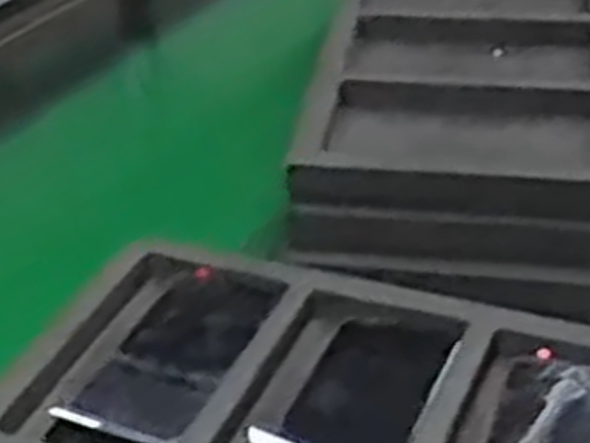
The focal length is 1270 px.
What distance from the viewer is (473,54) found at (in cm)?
96.2

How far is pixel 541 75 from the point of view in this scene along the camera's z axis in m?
0.89

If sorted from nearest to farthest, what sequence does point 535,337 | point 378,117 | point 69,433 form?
point 69,433 < point 535,337 < point 378,117

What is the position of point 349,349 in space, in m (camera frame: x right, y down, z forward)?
(0.033, 0.077, 0.766)

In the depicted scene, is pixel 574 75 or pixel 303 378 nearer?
pixel 303 378

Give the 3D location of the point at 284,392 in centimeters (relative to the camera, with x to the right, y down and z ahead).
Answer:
(-0.6, 9.4, 70.2)

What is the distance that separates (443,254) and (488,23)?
0.26 m

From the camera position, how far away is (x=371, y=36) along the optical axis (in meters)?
0.97

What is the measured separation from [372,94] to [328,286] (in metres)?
0.18

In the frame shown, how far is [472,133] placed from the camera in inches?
33.72

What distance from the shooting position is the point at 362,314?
0.79m

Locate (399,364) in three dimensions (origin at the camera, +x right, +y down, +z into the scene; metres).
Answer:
(0.061, 0.084, 0.747)

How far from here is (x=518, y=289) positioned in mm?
805

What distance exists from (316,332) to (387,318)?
47 mm

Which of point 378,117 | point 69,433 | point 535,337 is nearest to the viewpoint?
point 69,433

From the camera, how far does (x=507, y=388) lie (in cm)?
72.3

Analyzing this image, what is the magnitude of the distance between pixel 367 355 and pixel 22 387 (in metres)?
0.20

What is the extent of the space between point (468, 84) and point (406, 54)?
6.8 cm

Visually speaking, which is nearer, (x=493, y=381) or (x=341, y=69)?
(x=493, y=381)

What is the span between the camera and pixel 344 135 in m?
0.86

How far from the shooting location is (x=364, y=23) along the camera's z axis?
980 mm

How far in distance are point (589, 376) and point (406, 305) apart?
0.13 metres

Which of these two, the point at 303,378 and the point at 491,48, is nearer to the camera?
the point at 303,378
